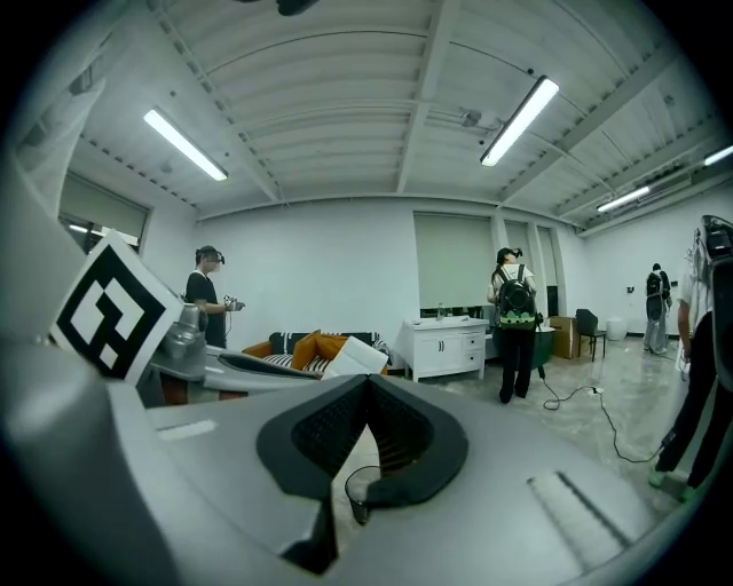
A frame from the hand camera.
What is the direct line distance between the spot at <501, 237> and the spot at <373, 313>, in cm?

250.5 cm

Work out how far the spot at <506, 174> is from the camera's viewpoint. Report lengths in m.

1.853 m

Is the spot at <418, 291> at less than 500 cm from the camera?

yes

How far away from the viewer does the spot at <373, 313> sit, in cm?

236.4 cm

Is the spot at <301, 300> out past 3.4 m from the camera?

no

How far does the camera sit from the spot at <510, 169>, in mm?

1750 mm

